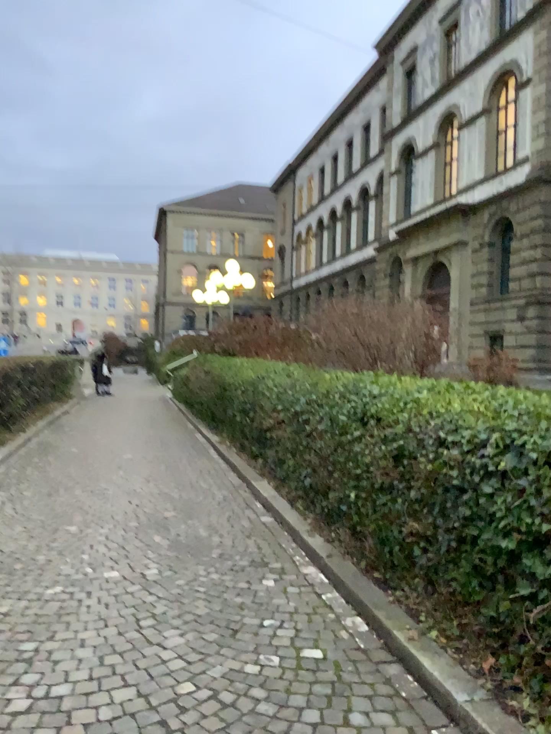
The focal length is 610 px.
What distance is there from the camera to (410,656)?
2854mm

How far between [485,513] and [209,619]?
1.55 metres

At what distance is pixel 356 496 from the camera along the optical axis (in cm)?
439

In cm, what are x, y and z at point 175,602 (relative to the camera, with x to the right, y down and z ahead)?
(-57, 139, 348)

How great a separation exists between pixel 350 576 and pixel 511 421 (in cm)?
144

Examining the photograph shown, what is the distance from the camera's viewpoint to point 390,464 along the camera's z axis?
3934mm

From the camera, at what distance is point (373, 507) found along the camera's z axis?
13.4 feet

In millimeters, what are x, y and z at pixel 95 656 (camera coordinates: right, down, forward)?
(-850, 1409, 2873)

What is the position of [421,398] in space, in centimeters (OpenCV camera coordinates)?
(98, 26, 405)

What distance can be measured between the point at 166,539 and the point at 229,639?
1705 millimetres

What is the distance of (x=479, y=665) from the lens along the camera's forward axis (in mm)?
2656

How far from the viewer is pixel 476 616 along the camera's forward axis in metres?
2.88

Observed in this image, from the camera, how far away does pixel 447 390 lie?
413cm

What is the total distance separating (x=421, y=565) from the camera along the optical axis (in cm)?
338

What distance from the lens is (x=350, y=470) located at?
4500 mm

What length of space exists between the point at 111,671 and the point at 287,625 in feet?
3.04
